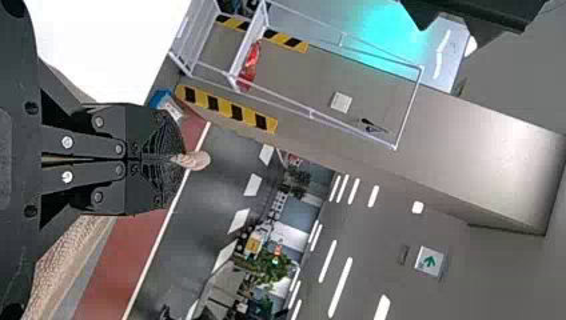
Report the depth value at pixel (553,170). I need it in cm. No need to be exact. 189
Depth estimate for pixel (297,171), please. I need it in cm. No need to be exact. 1507
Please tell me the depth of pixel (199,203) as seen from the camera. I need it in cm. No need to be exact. 374
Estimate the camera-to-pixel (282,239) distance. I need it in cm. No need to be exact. 1509
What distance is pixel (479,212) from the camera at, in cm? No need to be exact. 202
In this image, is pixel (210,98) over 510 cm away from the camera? no
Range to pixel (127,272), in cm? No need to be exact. 249
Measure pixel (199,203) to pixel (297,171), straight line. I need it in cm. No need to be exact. 1147
